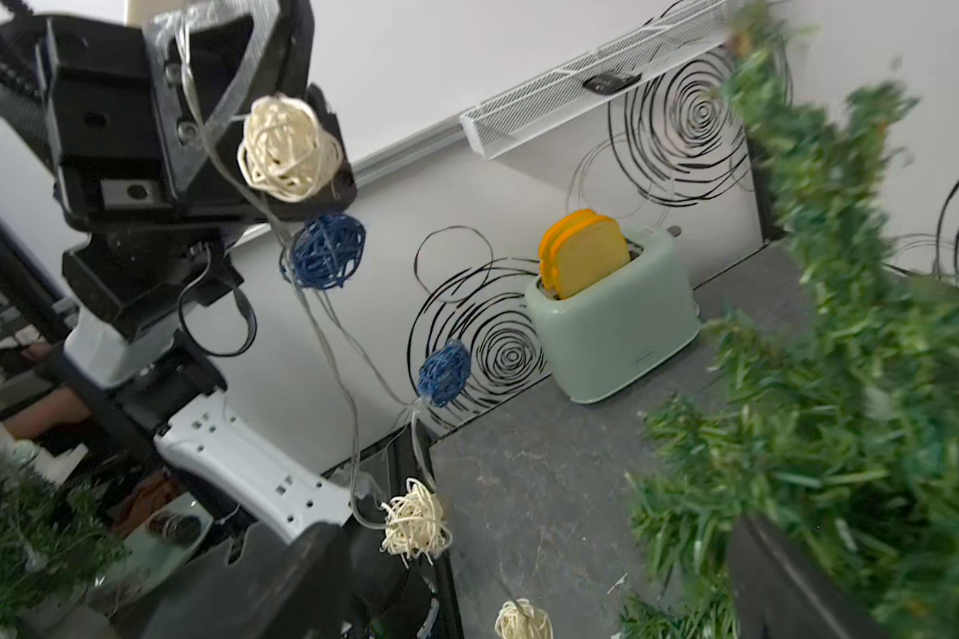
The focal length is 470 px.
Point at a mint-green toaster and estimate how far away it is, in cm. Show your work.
Position in the image: (610, 332)
Endpoints: (544, 353), (685, 269)
Apparent span = √((685 - 544)² + (353 - 269)²) = 164 px
True span ≈ 22.1 cm
Distance from the camera = focal length × true span / apparent span = 470 × 22.1 / 164 = 63.3 cm
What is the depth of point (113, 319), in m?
0.28
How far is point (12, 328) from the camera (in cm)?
68.8
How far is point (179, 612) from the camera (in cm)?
63.5
